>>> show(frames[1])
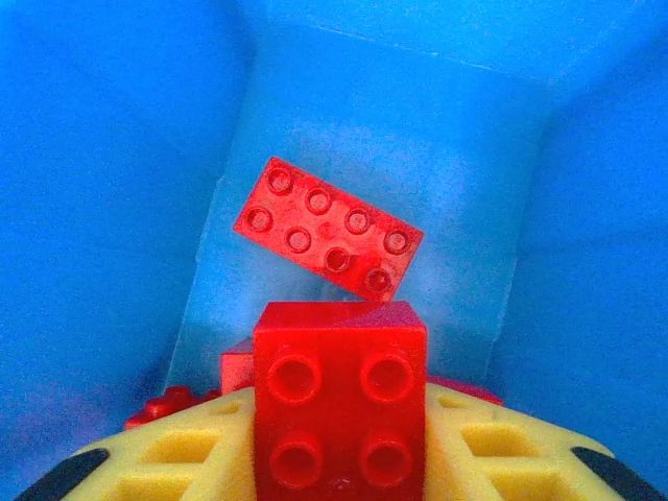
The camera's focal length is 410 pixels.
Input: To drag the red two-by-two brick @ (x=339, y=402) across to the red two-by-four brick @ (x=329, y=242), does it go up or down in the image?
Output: up
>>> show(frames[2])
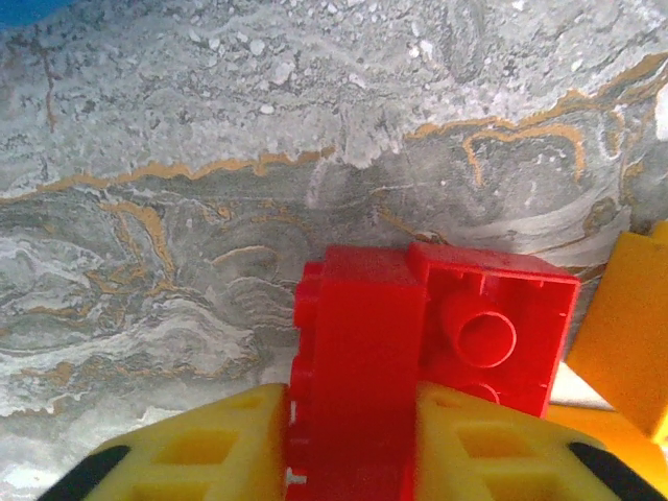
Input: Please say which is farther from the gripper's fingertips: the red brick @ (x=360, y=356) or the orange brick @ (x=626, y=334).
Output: orange brick
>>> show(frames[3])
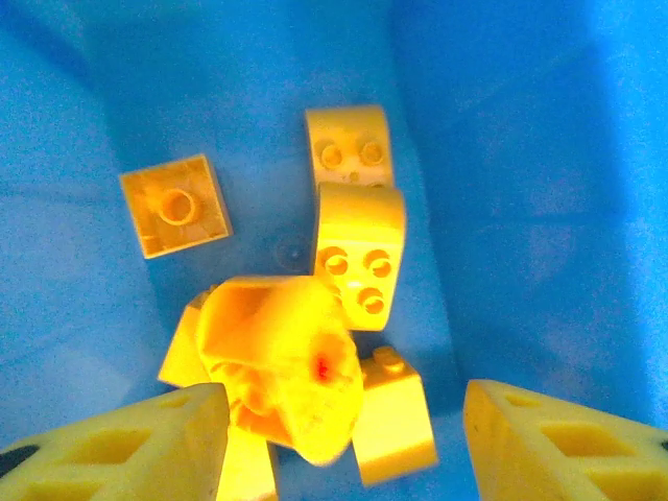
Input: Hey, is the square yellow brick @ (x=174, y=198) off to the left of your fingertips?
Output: yes
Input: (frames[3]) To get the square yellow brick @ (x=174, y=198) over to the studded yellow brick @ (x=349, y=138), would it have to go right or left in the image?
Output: right
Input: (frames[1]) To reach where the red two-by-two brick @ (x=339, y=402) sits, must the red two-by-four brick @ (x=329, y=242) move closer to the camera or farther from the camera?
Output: closer
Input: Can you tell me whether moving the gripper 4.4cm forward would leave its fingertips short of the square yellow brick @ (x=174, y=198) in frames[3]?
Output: yes
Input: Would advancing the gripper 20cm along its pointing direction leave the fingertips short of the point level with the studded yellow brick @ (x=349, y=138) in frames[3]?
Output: no
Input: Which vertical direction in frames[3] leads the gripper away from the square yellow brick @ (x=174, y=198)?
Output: down
